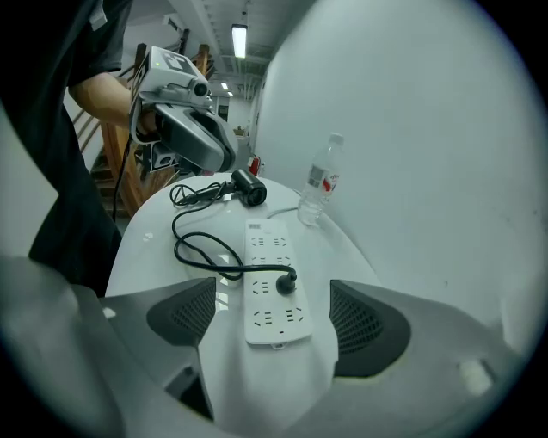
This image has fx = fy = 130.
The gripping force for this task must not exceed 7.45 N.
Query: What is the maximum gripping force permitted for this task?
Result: 7.45 N
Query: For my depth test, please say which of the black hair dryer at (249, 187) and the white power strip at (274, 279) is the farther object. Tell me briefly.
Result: Farther: the black hair dryer
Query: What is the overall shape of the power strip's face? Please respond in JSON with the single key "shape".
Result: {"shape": "rectangular"}
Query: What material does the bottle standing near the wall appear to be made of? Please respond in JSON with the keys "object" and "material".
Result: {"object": "bottle", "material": "clear plastic"}
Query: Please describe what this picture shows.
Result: The picture shows a white table holding a white power strip with a black plug inserted, a black hair dryer with its cord, and a clear bottle, while a person at the left holds a grey device and a gripper is visible in the foreground.
